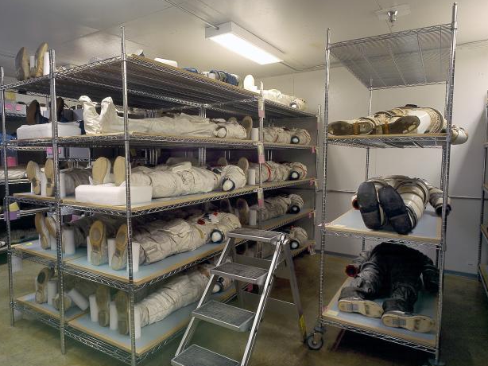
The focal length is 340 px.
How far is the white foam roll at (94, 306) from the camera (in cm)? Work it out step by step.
Edge pixels: (93, 294), (94, 322)
Actual span ≈ 22.2 cm
Apparent span = √((94 − 93)² + (322 − 294)²) = 28 px
Depth = focal length × actual span ÷ apparent span = 340 × 22.2 ÷ 28 = 269.6 cm
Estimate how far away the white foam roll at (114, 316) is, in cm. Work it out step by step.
Edge pixels: (113, 301), (113, 330)
Actual span ≈ 21.9 cm
Apparent span = 330 − 301 = 29 px
Depth = focal length × actual span ÷ apparent span = 340 × 21.9 ÷ 29 = 256.8 cm
